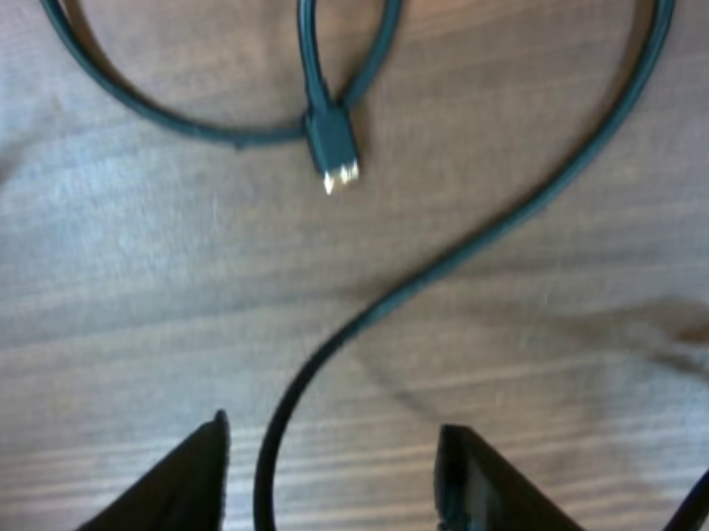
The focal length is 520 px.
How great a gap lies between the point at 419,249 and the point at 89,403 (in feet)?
0.49

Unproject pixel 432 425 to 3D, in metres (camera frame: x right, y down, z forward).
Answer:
(0.029, 0.060, 0.195)

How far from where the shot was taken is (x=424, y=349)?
0.619ft

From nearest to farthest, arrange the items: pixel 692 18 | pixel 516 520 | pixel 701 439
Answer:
pixel 516 520 < pixel 692 18 < pixel 701 439

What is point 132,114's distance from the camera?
182 millimetres

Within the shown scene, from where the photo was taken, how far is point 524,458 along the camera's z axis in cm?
19.4

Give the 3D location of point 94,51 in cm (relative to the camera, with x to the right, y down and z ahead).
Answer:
(-9.3, -7.6, 17.9)

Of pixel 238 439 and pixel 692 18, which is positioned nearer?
pixel 692 18

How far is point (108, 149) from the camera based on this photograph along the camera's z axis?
186 millimetres

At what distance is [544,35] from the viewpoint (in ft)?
0.54

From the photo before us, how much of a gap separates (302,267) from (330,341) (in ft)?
0.10

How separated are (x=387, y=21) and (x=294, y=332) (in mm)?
112

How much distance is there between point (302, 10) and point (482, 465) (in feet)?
0.47

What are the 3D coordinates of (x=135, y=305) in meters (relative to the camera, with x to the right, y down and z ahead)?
(-0.085, 0.015, 0.197)

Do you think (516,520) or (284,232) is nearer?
(516,520)

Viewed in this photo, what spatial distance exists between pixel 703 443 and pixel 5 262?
27.1 cm

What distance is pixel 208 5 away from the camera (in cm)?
17.2

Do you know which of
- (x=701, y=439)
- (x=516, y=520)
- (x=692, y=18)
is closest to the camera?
(x=516, y=520)

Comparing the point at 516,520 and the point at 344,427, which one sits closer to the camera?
the point at 516,520

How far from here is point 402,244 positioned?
182mm

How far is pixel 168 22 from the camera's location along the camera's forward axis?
17.4 cm

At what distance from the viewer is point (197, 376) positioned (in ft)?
0.66

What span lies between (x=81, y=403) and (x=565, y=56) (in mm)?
223
